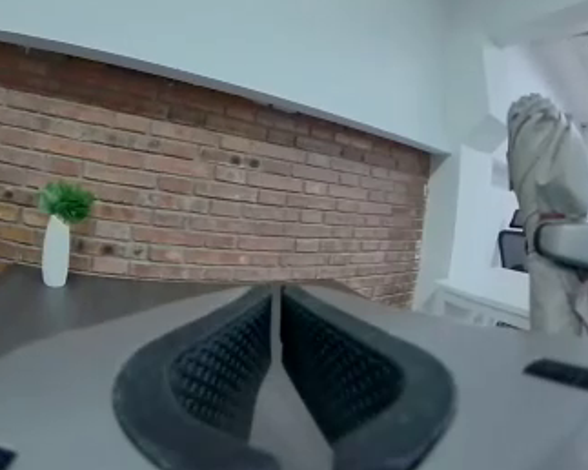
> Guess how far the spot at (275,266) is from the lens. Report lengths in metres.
1.114 m
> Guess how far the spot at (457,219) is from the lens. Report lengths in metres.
1.395 m
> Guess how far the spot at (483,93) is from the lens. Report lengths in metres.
1.171 m
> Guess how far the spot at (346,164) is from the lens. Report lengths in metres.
1.193 m
